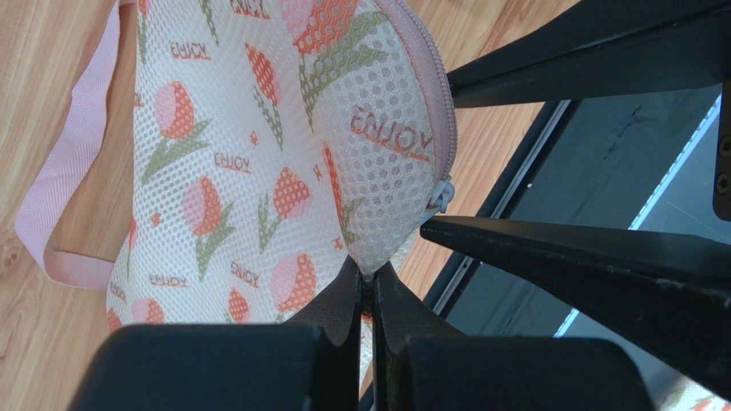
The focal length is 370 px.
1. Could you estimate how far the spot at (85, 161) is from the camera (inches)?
about 8.5 in
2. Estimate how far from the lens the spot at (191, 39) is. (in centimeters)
about 16.7 cm
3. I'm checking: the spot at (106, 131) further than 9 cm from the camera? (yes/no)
yes
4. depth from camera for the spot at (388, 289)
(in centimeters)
about 10.0 cm
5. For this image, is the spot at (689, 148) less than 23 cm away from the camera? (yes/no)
no
